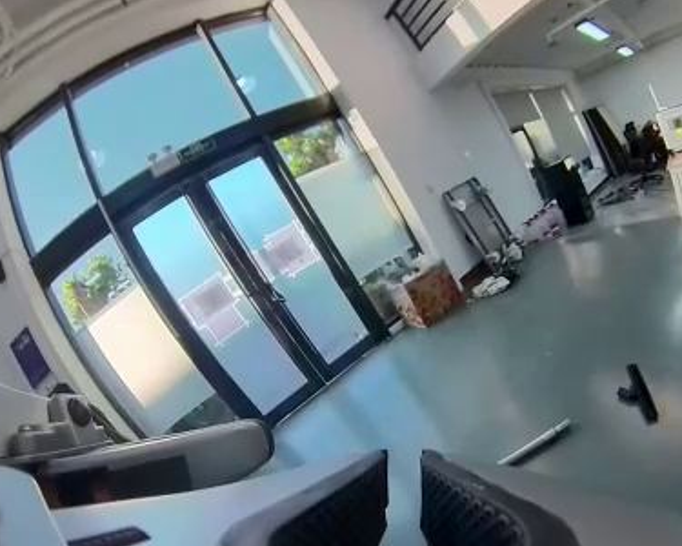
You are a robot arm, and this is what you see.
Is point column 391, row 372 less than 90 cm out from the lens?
No
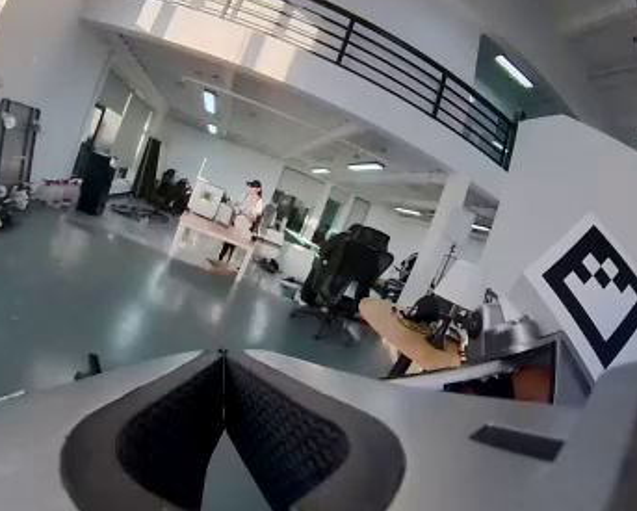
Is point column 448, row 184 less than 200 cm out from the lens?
No
